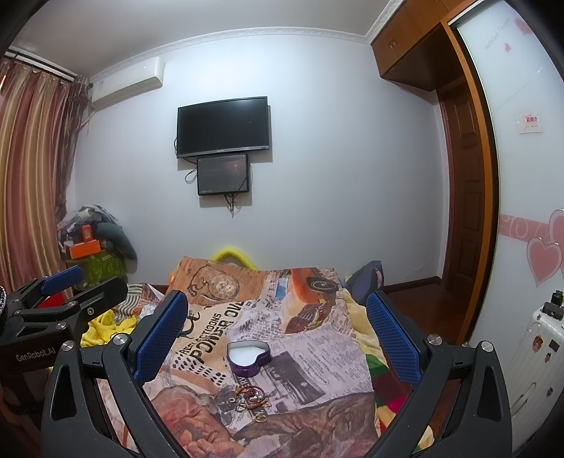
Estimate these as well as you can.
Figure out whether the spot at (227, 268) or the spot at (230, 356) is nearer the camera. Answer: The spot at (230, 356)
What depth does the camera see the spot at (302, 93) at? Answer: 1.50 m
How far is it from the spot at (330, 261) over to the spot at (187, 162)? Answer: 1.41 m
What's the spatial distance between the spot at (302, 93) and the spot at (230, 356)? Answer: 1.81 m
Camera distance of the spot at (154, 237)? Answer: 1.67 m
